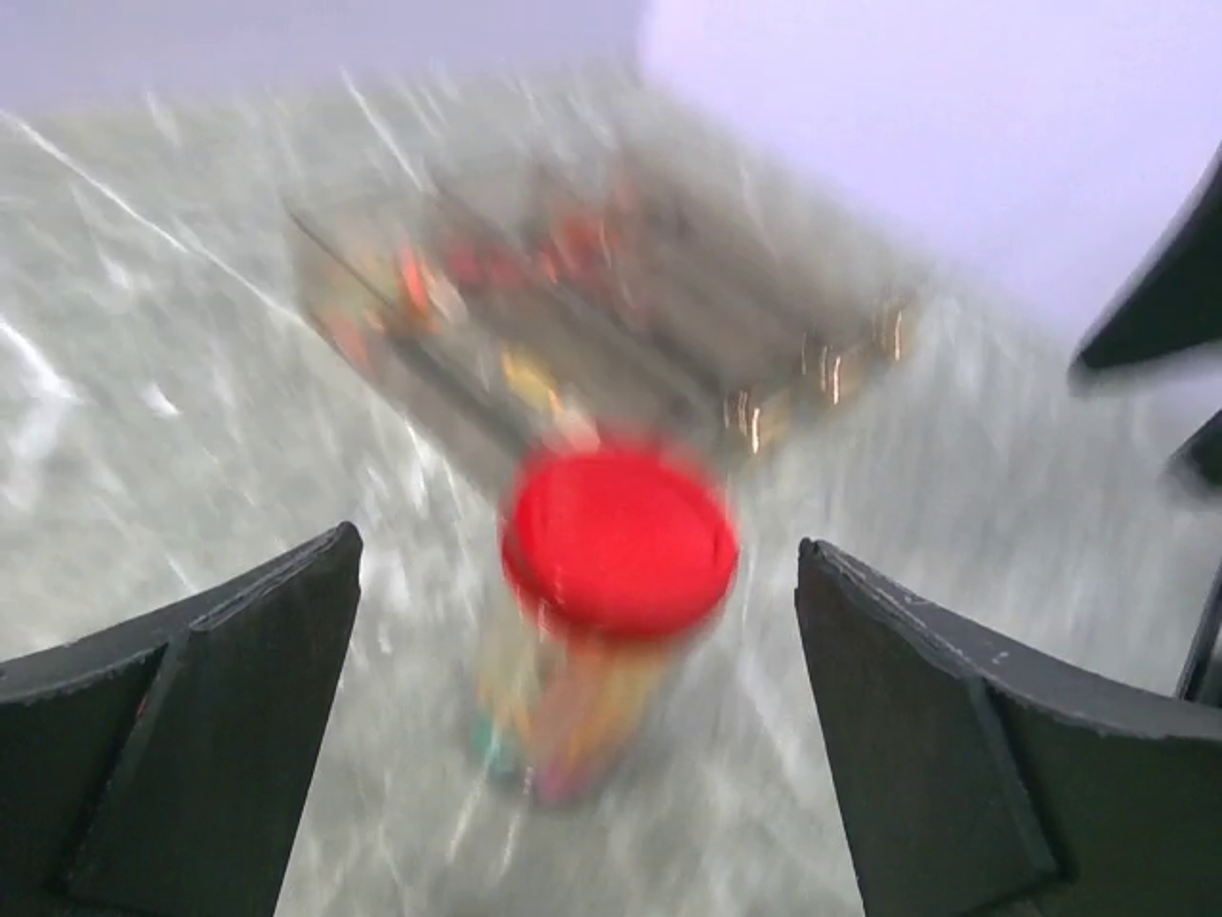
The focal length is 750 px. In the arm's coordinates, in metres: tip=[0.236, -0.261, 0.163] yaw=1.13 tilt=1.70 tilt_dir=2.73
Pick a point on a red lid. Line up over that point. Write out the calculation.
Red lid: at (621, 543)
Going straight down, the gripper lands at: (476, 834)
Offset right in the image ≈ 0.016 m
Offset up in the image ≈ 0.029 m
Image right, in the arm's axes = (cos(yaw), sin(yaw)) = (cos(1.13), sin(1.13)) = (0.427, 0.904)
Image up, in the arm's axes = (-sin(yaw), cos(yaw)) = (-0.904, 0.427)
Move = offset right × image right + offset up × image up = 0.016 × (0.427, 0.904) + 0.029 × (-0.904, 0.427) = (-0.019, 0.027) m
Goal = tip + move = (0.236, -0.261) + (-0.019, 0.027) = (0.217, -0.234) m
Distance to move = √((-0.019)² + 0.027²) = 0.033 m
Lined up to begin with (within 0.02 m)? 0.033 ≥ 0.02, so no
